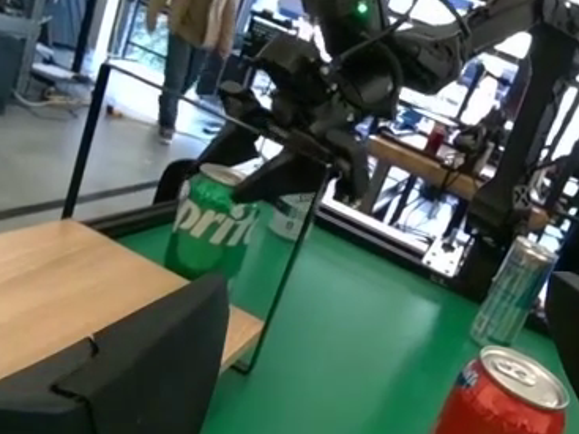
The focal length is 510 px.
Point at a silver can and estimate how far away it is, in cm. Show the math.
Pixel: (527, 265)
Endpoints: (490, 284), (534, 306)
Apparent size = √((534 − 490)² + (306 − 284)²) = 49 px
Real size ≈ 5.6 cm
Depth = focal length × real size / apparent size = 510 × 5.6 / 49 = 58.3 cm
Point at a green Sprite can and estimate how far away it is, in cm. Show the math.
Pixel: (207, 243)
Endpoints: (177, 215), (250, 232)
Apparent size = √((250 − 177)² + (232 − 215)²) = 75 px
Real size ≈ 6.3 cm
Depth = focal length × real size / apparent size = 510 × 6.3 / 75 = 42.8 cm
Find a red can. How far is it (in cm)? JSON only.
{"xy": [499, 430], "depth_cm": 28.6}
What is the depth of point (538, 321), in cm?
74.8
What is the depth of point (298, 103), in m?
0.452
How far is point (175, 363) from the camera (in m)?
0.080
